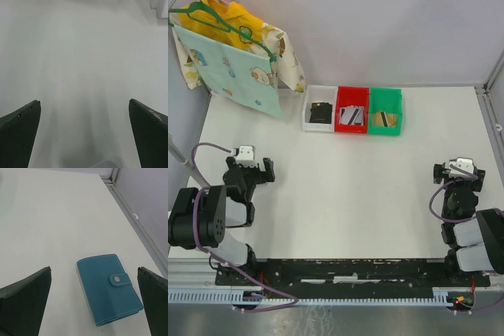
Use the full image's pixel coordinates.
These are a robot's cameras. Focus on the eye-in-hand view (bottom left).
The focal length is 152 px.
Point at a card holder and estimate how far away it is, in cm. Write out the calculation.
Pixel: (107, 288)
Edges: (98, 255), (120, 318)
Apparent size = sqrt((120 - 98)**2 + (318 - 255)**2) = 67 px
True size ~ 10.7 cm
Depth = focal length * true size / apparent size = 152 * 10.7 / 67 = 24.3 cm
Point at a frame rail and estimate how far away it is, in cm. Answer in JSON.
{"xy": [144, 234], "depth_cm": 41.8}
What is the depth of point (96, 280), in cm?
23.5
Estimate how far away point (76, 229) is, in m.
0.33
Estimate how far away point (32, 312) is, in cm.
10.5
